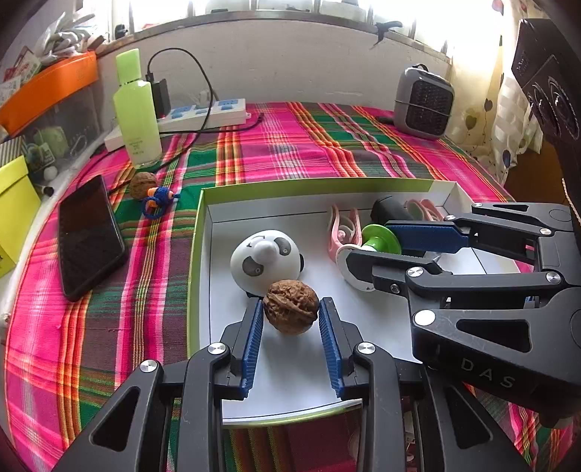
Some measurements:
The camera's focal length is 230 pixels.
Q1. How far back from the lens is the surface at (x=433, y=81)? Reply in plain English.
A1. It's roughly 0.273 metres from the lens.

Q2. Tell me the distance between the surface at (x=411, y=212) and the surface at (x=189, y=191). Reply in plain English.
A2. I'd say 0.209 metres.

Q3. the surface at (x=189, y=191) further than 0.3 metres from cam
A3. No

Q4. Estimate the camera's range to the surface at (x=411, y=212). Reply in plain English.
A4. Maybe 0.191 metres.

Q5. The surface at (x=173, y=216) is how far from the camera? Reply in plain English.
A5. Roughly 0.180 metres from the viewpoint.

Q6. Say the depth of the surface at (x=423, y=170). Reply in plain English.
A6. It's 0.265 metres away.

